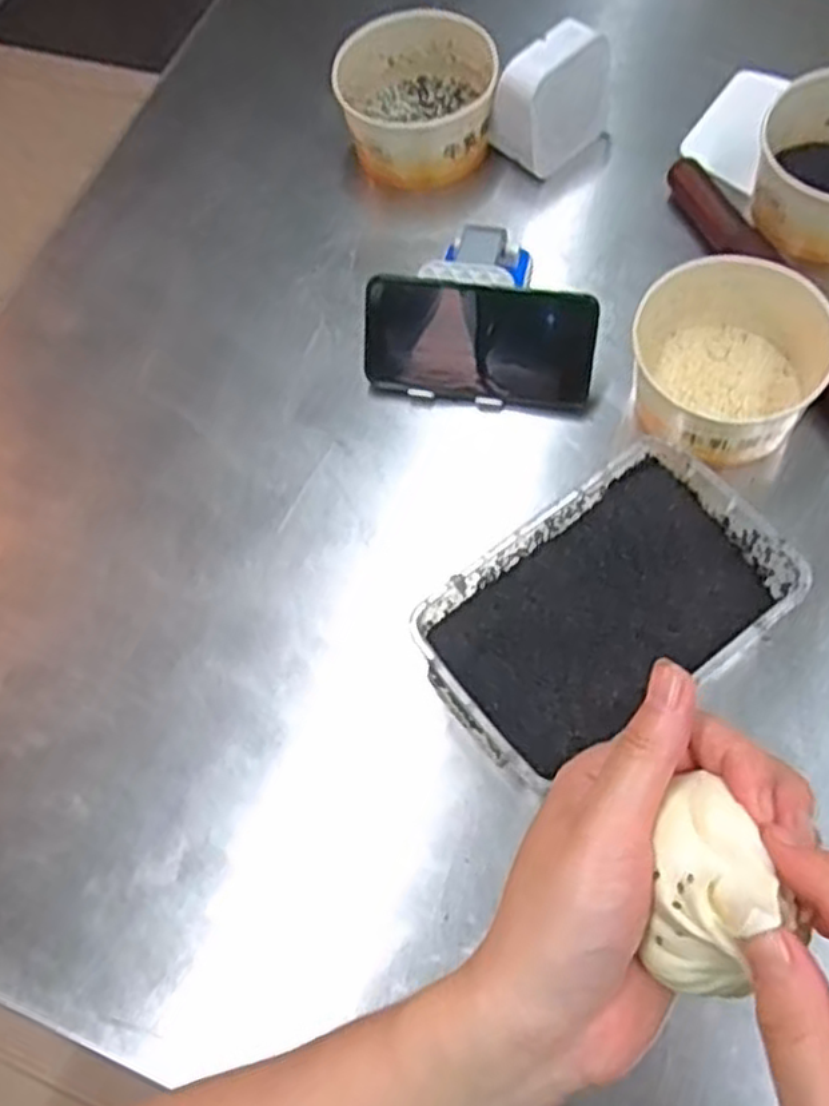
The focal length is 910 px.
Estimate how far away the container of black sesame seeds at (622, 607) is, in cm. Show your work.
Edge pixels: (455, 718), (751, 508)
Actual size across the line of sight ~ 22.3 cm
Size in the image = sqrt((751 - 455)**2 + (718 - 508)**2) = 363 px
Distance from the camera = focal length * actual size / size in the image = 910 * 22.3 / 363 = 55.9 cm
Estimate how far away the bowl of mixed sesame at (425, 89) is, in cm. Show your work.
Edge pixels: (415, 8), (415, 191)
Actual size across the line of sight ~ 15.0 cm
Size in the image = 191 - 8 = 183 px
Distance from the camera = focal length * actual size / size in the image = 910 * 15.0 / 183 = 74.6 cm
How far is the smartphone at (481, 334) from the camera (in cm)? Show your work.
Edge pixels: (364, 331), (594, 354)
Actual size across the line of sight ~ 16.3 cm
Size in the image = sqrt((594 - 364)**2 + (354 - 331)**2) = 231 px
Distance from the camera = focal length * actual size / size in the image = 910 * 16.3 / 231 = 64.2 cm
